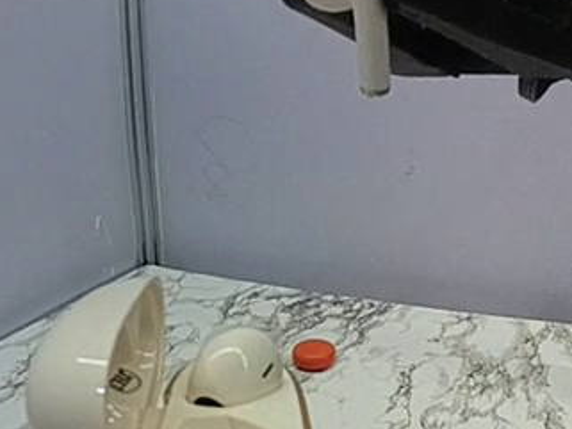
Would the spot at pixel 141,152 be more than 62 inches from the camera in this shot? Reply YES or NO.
NO

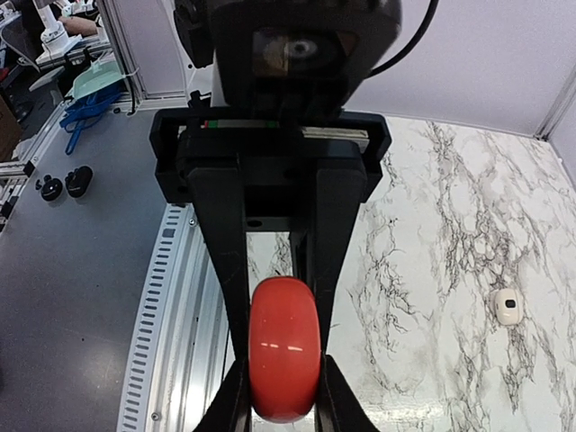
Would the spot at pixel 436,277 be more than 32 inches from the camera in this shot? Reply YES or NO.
NO

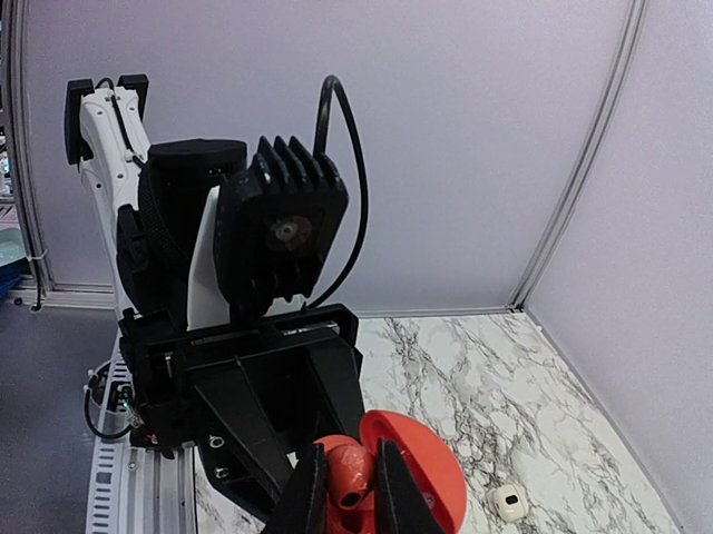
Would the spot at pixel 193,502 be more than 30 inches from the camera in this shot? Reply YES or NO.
NO

